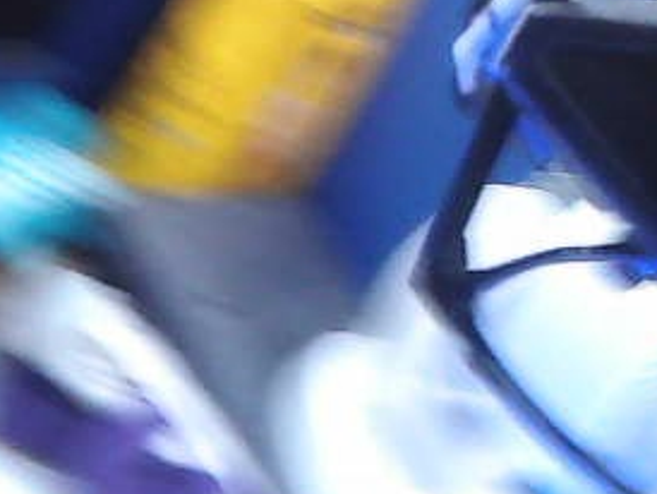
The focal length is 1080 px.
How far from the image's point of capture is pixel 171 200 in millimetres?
768

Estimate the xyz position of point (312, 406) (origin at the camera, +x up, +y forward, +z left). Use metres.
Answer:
(-0.098, 0.663, 0.010)

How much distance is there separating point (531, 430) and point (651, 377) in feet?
0.273

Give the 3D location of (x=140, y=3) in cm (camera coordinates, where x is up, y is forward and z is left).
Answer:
(18.6, 85.9, 14.4)

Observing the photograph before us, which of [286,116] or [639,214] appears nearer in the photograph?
[639,214]

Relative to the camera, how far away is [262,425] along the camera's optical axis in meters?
0.680

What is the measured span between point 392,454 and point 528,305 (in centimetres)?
15.2

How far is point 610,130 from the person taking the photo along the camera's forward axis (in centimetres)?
18.7

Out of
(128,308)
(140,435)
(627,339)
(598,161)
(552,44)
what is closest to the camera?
(552,44)

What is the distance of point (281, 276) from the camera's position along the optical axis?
2.714 ft

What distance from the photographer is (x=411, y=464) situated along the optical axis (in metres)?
0.674

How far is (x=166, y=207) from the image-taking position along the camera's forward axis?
2.484 feet

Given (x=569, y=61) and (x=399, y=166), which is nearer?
(x=569, y=61)

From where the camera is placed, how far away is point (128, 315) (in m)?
0.692

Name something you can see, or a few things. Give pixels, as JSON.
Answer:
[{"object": "glasses", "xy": [627, 380]}]

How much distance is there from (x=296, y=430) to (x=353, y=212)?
0.975 ft

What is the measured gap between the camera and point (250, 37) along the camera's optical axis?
0.803 meters

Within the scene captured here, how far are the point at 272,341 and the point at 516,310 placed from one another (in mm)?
216
